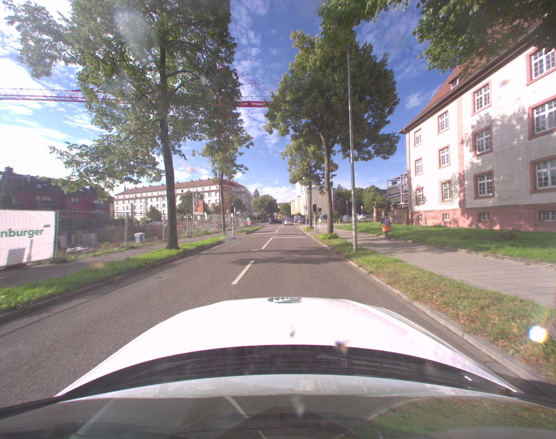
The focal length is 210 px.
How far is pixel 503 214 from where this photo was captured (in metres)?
14.6

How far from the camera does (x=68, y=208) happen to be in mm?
52718

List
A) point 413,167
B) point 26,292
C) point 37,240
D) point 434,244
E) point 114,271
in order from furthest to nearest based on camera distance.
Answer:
point 413,167, point 434,244, point 37,240, point 114,271, point 26,292

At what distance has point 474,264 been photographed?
19.1 ft

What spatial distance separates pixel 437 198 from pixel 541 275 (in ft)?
63.5

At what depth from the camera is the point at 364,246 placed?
10530 millimetres

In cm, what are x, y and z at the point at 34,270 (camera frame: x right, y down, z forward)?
(-813, 169, 683)

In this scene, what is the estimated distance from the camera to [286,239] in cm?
1699

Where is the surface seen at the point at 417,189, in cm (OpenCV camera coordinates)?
(1563, -326, 2390)

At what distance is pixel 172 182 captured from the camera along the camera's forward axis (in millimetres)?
10161

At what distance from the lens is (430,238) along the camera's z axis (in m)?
10.7

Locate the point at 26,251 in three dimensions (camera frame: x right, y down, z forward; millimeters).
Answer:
(-8533, 1099, 6961)

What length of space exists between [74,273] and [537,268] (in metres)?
12.4

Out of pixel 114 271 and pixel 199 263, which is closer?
pixel 114 271

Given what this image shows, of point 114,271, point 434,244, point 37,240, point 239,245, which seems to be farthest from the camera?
point 239,245

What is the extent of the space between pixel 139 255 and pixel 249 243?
6686 mm

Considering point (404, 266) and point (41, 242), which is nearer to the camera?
point (404, 266)

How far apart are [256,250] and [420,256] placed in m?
7.08

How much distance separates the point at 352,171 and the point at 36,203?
2793 inches

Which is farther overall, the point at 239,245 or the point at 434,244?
the point at 239,245

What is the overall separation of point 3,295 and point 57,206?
2640 inches

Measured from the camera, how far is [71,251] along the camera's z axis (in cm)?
842

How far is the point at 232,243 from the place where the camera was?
15.0 metres
